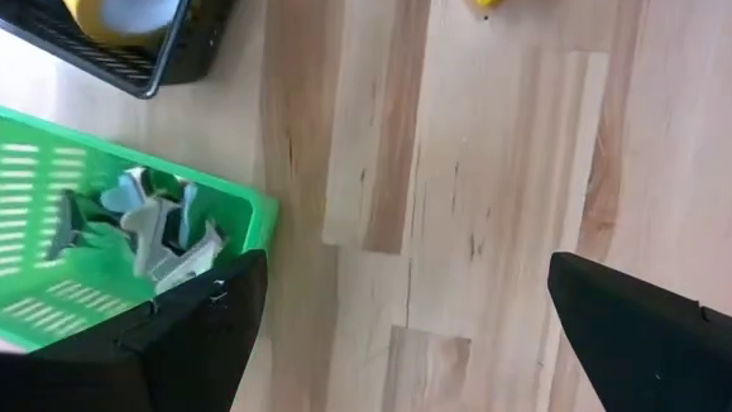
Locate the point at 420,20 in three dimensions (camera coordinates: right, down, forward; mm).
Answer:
(28, -94, 206)

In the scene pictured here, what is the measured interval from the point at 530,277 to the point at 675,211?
7.5 centimetres

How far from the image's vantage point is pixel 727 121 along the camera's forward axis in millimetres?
186

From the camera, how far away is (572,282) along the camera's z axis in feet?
0.312

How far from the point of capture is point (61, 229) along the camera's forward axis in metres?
0.221

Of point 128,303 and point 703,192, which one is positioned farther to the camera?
point 128,303

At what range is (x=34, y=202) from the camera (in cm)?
22.2

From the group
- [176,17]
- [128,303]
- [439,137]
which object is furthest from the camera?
[128,303]

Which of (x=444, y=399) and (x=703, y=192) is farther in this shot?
(x=444, y=399)

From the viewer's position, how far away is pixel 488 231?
0.212 m

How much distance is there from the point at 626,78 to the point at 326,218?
16.5 cm

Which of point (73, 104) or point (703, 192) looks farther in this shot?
point (73, 104)

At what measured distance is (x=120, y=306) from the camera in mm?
243

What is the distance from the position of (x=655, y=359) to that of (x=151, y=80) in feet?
0.644

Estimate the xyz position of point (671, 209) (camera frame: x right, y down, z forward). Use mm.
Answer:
(149, 2, 195)

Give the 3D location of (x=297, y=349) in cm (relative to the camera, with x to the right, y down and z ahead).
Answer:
(-4.0, 8.4, 23.8)

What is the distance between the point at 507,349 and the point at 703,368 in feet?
0.543

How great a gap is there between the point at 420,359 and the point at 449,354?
0.016 m

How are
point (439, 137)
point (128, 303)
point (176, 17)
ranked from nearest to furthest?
1. point (176, 17)
2. point (439, 137)
3. point (128, 303)

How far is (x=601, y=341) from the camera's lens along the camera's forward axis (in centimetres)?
8.5

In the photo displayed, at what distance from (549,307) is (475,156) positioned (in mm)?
88

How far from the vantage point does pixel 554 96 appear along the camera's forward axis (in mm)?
199

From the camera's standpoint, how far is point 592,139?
0.649 ft
